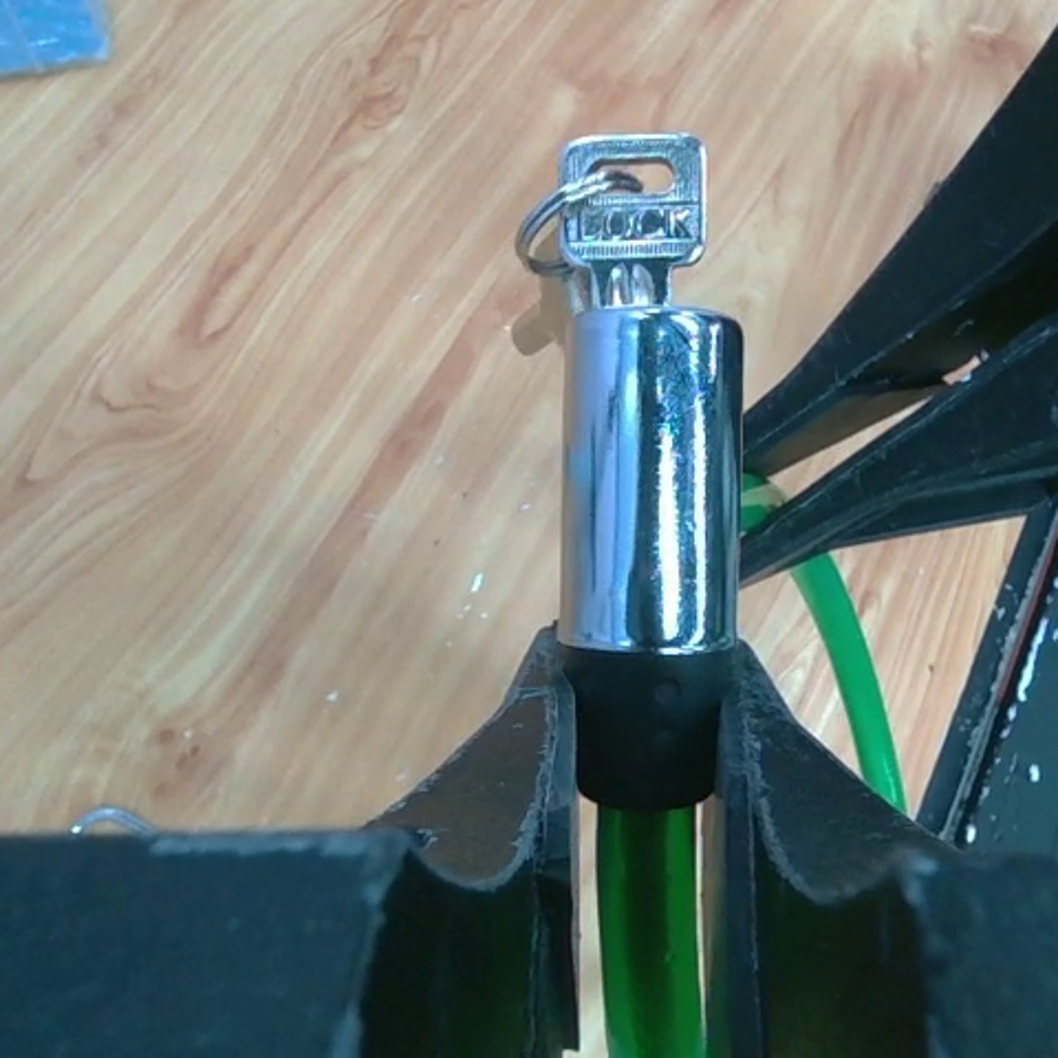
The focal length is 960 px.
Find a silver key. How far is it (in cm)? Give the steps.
Position in the image: (629, 230)
Edges: (563, 220), (704, 220)
Apparent span = 704 − 563 = 141 px
Physical span ≈ 1.7 cm
Depth = focal length × physical span ÷ apparent span = 960 × 1.7 ÷ 141 = 11.6 cm
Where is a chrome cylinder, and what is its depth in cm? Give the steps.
Position in the image: (655, 353)
Edges: (646, 651), (656, 307)
Apparent span = √((656 − 646)² + (651 − 307)²) = 344 px
Physical span ≈ 3.9 cm
Depth = focal length × physical span ÷ apparent span = 960 × 3.9 ÷ 344 = 10.9 cm
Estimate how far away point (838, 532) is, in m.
0.179
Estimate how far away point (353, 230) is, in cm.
41.2
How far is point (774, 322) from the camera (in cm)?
45.5
